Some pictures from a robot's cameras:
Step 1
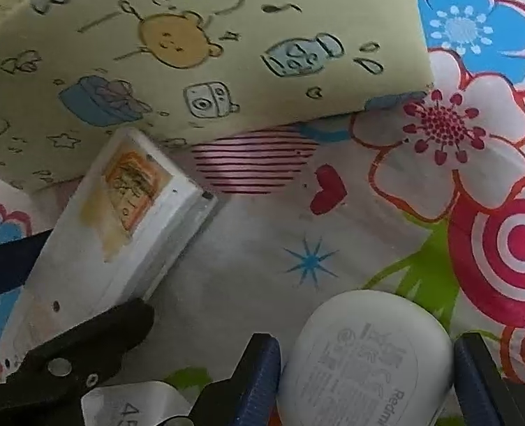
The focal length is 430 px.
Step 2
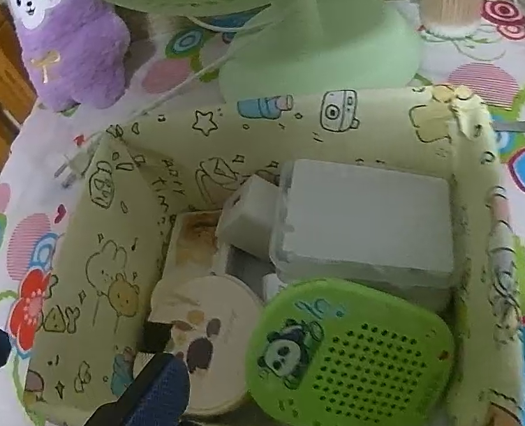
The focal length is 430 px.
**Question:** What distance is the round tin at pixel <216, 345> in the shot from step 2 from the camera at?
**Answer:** Depth: 8.1 in.

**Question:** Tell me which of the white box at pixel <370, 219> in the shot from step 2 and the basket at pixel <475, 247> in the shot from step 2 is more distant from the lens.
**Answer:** My answer is the white box.

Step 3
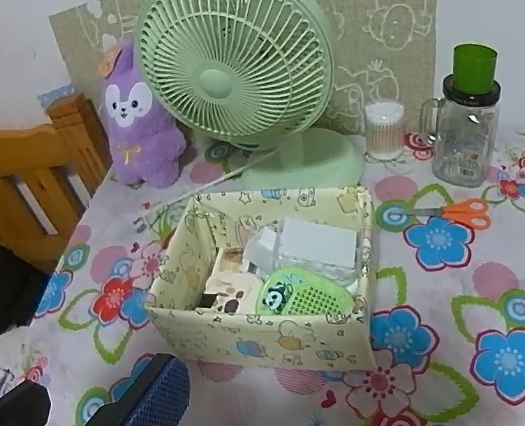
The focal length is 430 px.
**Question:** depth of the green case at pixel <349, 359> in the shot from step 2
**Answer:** About 6.8 in from the camera.

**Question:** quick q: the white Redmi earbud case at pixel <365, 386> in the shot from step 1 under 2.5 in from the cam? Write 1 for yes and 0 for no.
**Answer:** 0

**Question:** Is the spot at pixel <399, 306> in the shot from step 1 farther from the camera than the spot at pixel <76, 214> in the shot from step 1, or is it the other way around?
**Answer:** I'd go with the spot at pixel <76, 214> in the shot from step 1.

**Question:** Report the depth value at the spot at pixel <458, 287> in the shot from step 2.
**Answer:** Close to 7.0 in.

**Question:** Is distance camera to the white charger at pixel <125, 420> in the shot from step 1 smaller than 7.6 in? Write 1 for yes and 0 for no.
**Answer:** 1

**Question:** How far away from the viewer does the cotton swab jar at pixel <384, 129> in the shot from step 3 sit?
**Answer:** About 22.2 in from the camera.

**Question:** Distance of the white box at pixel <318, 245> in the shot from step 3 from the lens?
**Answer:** 16.7 in from the camera.

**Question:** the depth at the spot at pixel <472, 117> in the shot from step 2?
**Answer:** It's roughly 6.5 in from the lens.

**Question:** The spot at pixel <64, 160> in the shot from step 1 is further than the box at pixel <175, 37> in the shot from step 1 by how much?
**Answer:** 2.6 in.

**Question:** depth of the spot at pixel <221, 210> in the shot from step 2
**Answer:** The depth is 10.2 in.

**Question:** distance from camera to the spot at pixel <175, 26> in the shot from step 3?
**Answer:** Close to 14.7 in.

